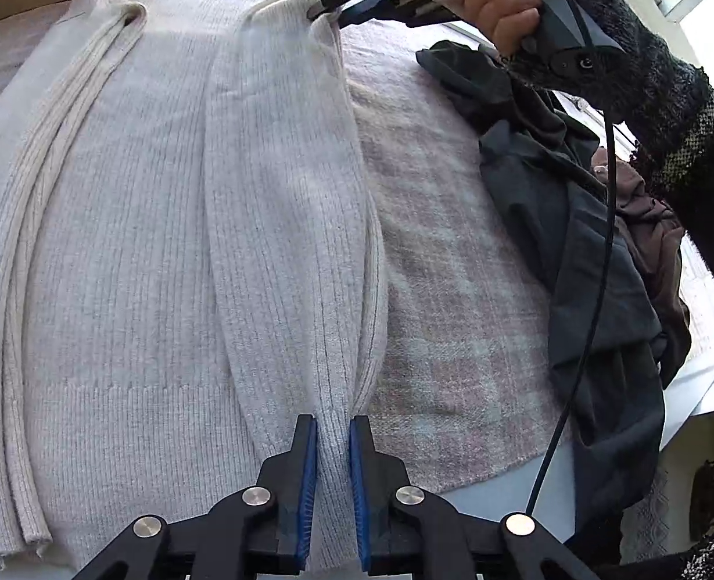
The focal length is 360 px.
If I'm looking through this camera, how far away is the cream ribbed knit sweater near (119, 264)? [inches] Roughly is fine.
5 in.
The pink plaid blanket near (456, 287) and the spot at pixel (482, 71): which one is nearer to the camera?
The pink plaid blanket near (456, 287).
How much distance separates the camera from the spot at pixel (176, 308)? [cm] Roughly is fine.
14 cm.
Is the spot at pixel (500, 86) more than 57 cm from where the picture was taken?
No.
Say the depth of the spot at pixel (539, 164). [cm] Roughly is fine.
26 cm.
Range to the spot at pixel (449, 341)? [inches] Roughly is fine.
8 in.
